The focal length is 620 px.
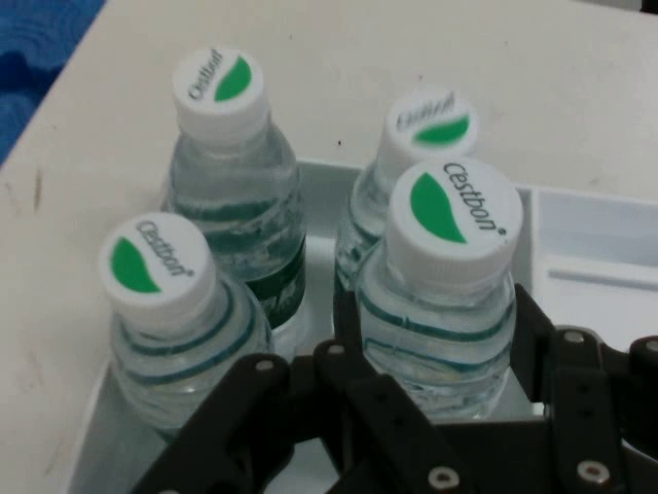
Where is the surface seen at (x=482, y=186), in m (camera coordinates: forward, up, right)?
(0.161, 0.015, 0.039)

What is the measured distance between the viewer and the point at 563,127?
1.496 ft

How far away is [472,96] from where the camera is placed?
46.9 cm

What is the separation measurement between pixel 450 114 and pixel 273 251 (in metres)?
0.098

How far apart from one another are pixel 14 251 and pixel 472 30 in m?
0.377

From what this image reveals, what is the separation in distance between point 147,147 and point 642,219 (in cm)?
31.8

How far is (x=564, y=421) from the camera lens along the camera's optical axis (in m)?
0.108

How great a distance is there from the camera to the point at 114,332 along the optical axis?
0.686 feet

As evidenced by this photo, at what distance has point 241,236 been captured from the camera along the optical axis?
0.812ft

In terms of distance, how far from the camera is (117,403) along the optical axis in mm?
292

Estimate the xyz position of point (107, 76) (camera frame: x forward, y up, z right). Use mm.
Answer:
(474, 128, -168)

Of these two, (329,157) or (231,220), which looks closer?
(231,220)

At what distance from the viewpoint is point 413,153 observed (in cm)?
20.0

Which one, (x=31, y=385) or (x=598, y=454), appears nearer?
(x=598, y=454)

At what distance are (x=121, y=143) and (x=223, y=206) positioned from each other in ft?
0.780

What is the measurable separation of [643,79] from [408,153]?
37.0cm

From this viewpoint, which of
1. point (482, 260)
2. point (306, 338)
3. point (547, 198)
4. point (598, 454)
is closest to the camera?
point (598, 454)

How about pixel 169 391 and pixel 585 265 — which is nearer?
pixel 169 391

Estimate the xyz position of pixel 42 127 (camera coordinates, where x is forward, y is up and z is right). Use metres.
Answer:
(0.447, 0.085, -0.204)

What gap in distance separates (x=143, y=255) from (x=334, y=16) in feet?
1.283

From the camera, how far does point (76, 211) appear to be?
411 millimetres

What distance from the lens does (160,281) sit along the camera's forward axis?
0.561 ft

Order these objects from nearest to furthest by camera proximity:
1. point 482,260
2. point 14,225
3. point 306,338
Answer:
point 482,260, point 306,338, point 14,225
